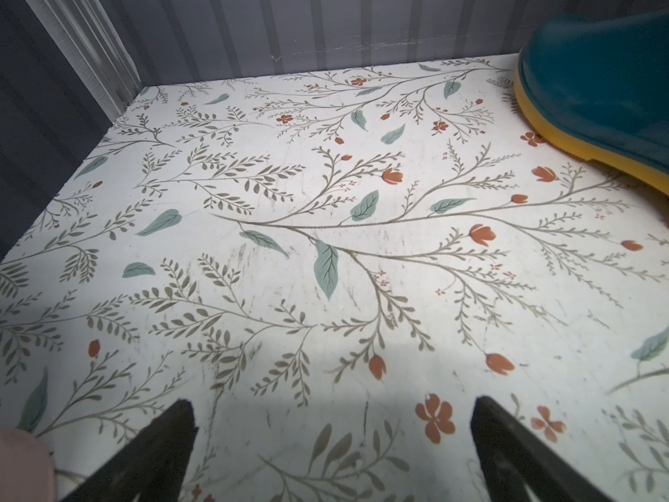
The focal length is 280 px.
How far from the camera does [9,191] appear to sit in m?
0.26

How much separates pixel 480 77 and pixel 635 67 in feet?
0.41

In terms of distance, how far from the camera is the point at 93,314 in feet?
0.55

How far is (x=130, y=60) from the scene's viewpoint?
36.0cm

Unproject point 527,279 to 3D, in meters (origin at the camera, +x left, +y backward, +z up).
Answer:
(-0.106, -0.157, -0.015)

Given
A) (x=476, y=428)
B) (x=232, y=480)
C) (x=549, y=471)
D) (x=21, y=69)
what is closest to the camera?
(x=549, y=471)

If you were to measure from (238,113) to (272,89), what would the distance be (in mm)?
50

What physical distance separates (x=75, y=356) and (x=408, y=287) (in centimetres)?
18.7

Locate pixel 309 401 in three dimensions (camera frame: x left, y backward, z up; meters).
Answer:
(0.011, -0.132, -0.065)

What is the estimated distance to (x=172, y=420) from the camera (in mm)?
82

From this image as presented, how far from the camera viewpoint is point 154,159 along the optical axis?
0.825 ft

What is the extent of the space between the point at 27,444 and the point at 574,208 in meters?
0.31

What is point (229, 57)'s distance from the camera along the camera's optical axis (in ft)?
1.18

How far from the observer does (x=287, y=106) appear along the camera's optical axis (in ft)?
0.94

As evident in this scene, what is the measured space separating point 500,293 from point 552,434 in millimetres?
61

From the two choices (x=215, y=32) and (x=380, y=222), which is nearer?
(x=380, y=222)

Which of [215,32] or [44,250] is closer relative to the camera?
[44,250]

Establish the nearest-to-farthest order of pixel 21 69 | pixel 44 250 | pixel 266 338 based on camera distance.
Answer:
pixel 266 338
pixel 44 250
pixel 21 69

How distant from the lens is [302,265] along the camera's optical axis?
0.17 m

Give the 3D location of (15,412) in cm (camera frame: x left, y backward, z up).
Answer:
(16.0, -14.0, -7.5)

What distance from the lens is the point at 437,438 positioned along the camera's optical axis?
0.12 meters

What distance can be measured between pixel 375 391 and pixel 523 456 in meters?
0.07

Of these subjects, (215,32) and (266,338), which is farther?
(215,32)
